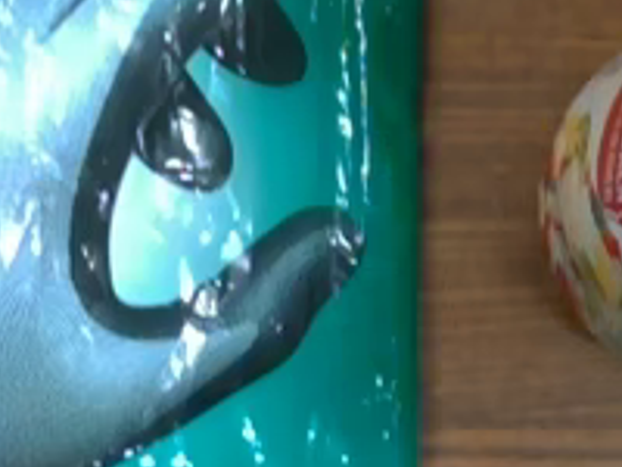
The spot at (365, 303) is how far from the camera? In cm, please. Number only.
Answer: 17.1
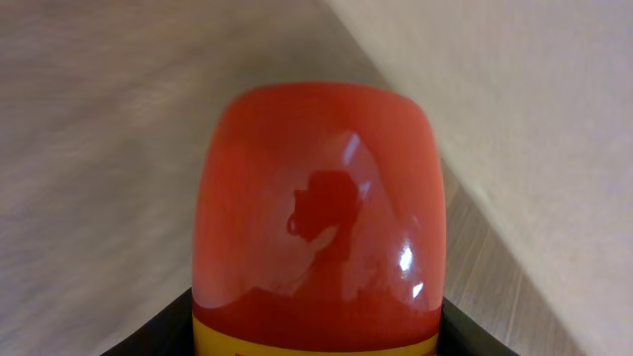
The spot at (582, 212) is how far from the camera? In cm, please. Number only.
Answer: 29.1
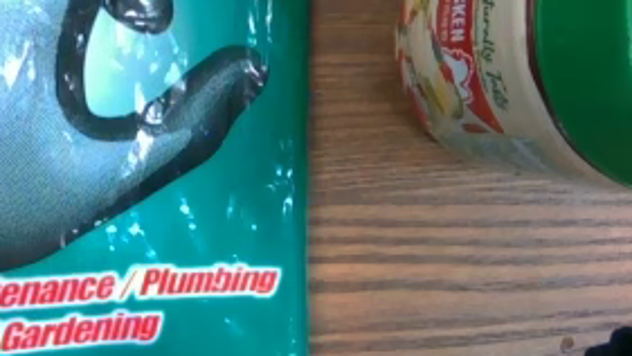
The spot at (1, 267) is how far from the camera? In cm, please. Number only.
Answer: 15.2
